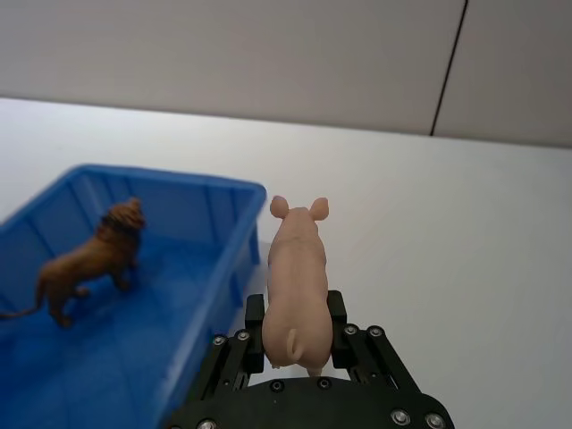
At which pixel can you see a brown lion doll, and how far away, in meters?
(88, 263), 0.253 meters

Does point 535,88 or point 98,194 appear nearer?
point 98,194

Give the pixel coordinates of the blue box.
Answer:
(224,259)

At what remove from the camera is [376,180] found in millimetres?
413

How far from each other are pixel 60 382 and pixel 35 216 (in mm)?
123

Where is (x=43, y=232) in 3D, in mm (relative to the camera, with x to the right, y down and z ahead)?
(-190, 14, 275)

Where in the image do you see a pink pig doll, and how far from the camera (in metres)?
(295, 278), 0.158 metres

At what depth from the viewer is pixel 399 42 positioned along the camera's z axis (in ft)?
1.439

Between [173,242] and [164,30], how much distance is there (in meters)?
0.337

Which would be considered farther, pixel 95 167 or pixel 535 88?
pixel 535 88

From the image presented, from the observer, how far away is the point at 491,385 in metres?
0.230

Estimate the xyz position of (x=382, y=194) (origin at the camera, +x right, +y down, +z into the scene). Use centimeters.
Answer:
(10.9, -2.3, 39.3)

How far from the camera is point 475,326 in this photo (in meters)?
0.264

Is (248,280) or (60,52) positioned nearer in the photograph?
(248,280)

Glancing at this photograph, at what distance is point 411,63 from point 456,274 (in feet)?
0.947

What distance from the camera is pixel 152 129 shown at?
519mm

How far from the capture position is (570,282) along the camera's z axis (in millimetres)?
296

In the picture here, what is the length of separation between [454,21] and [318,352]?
434mm

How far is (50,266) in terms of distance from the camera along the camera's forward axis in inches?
9.59

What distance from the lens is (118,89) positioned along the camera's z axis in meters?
0.570
